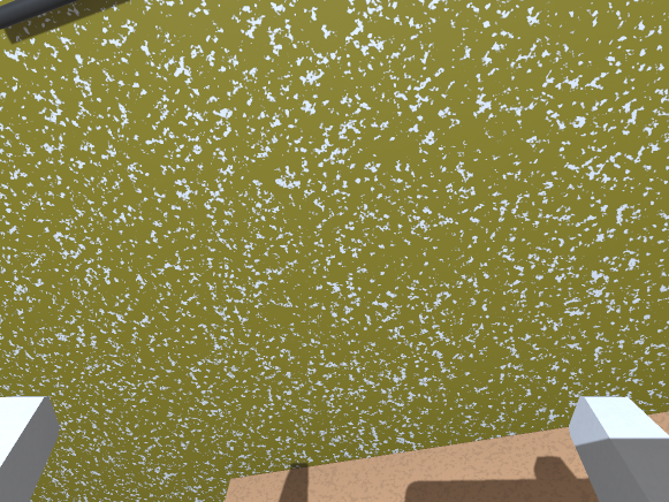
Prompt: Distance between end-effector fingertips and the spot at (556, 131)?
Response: 115 millimetres

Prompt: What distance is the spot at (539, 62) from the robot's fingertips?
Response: 115 millimetres

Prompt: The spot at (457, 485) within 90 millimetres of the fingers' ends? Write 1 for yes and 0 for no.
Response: 0

